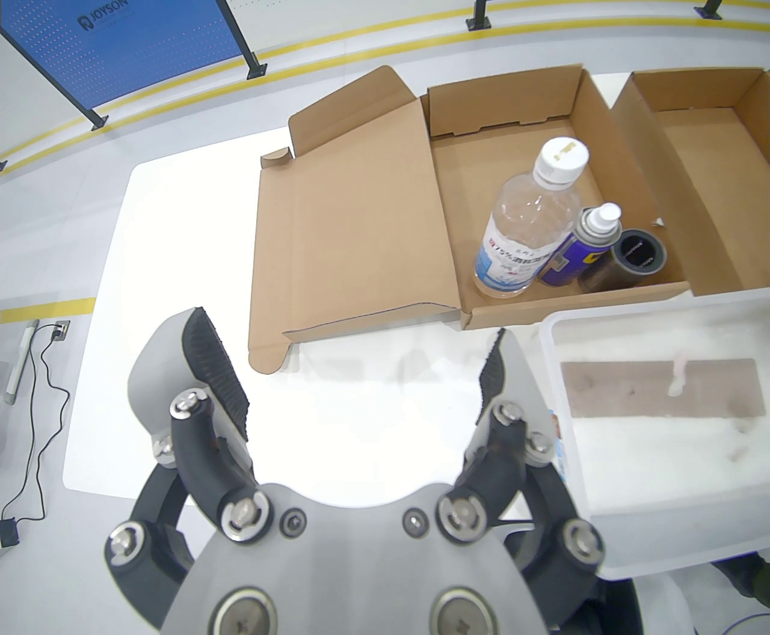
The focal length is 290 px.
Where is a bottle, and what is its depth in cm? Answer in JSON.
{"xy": [536, 210], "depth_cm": 21.4}
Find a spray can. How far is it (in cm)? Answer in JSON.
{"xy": [597, 230], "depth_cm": 24.4}
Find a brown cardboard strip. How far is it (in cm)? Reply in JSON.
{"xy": [610, 391], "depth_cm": 29.5}
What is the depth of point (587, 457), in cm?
28.3
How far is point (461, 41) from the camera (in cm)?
160.6
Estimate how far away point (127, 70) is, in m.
1.781
